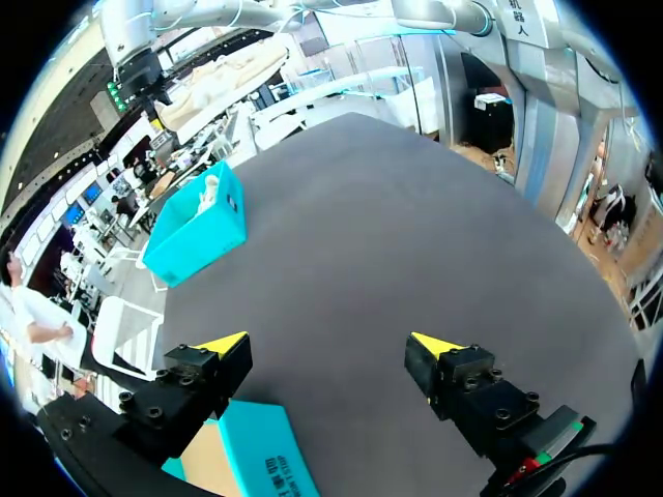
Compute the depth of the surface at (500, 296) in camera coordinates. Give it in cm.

about 26.5cm

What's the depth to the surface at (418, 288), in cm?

about 32.9cm

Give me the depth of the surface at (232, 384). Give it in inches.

about 3.2in

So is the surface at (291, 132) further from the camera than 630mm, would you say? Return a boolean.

true

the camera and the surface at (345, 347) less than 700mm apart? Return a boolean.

true

